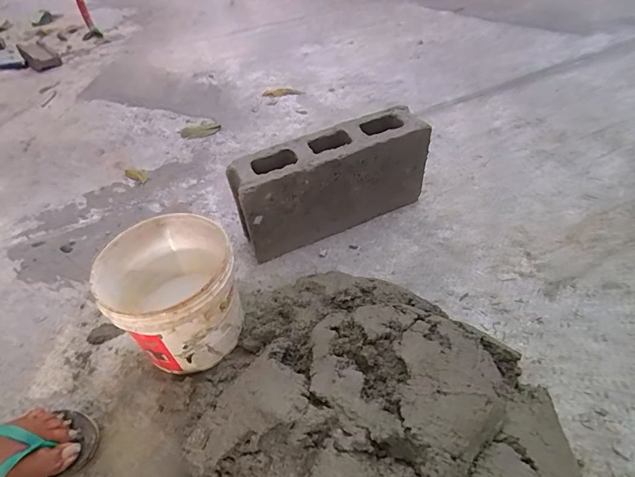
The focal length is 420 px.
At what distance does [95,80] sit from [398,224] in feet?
4.638

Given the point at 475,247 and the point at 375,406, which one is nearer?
the point at 375,406

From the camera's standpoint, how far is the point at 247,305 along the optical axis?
0.775m

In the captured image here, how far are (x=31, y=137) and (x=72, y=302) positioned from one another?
0.769 m

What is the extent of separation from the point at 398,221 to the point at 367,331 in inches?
15.97

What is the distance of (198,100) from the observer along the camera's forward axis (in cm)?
143.9

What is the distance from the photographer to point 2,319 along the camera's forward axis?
806 mm

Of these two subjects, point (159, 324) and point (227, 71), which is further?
point (227, 71)

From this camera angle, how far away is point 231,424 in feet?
1.699

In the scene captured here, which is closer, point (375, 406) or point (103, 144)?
point (375, 406)

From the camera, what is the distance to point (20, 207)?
3.471ft

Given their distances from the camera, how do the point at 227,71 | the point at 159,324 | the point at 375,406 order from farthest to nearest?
1. the point at 227,71
2. the point at 159,324
3. the point at 375,406

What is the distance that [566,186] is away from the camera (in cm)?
92.3

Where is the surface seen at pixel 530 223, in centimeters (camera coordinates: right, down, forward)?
(43.8, -3.2, 86.3)

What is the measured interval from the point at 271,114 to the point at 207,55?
0.599m

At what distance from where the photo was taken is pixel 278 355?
0.583 meters

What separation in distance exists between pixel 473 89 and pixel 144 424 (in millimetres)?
1233

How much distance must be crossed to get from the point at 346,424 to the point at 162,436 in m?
0.300

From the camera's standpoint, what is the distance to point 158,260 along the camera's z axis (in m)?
0.751

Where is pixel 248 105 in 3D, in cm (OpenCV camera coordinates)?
(-22.6, -43.4, 136.9)

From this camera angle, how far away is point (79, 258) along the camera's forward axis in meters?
0.917

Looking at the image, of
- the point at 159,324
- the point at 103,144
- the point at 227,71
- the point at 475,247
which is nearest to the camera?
the point at 159,324

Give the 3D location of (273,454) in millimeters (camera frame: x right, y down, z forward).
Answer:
(-53, 260, 503)
